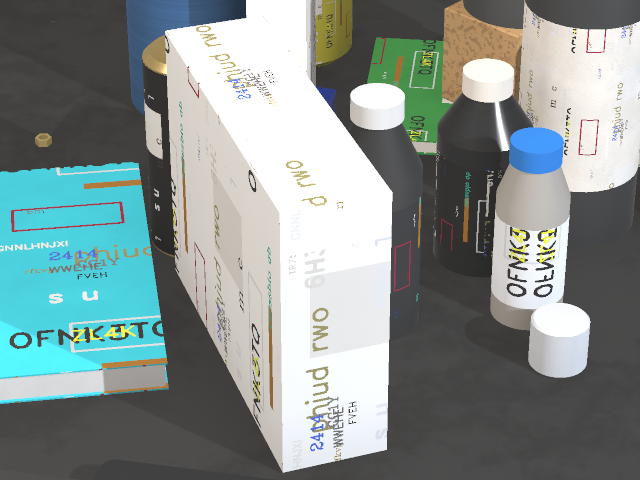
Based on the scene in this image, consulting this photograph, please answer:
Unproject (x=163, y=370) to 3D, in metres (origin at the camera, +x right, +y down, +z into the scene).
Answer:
(-0.087, 0.073, 1.156)

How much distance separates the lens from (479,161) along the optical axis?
1.212 meters

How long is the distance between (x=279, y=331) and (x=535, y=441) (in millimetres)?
166

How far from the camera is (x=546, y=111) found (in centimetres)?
124.2

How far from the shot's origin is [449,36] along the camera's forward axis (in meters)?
1.394

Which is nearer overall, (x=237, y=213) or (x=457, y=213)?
(x=237, y=213)

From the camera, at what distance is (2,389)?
114.7cm

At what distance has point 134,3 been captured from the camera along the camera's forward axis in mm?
1385

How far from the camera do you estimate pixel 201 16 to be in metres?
1.370

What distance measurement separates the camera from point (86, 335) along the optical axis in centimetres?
117.3

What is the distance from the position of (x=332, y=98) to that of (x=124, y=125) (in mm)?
182

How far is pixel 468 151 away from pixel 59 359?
0.266 metres

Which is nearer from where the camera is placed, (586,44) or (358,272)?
(358,272)

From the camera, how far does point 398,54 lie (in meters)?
1.478

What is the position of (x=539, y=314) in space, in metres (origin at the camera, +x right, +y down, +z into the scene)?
(0.123, 0.042, 1.169)

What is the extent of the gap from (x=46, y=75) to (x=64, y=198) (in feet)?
0.658

